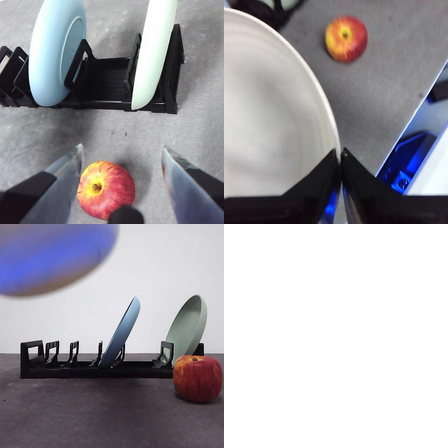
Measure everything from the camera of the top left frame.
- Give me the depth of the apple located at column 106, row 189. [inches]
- ~10 in
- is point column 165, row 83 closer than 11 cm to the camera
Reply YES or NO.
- NO
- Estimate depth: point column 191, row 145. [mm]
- ~300 mm
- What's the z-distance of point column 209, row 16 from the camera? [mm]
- ~412 mm
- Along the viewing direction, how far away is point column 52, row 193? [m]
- ~0.09 m
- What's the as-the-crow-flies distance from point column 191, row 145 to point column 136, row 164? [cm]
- ~9 cm
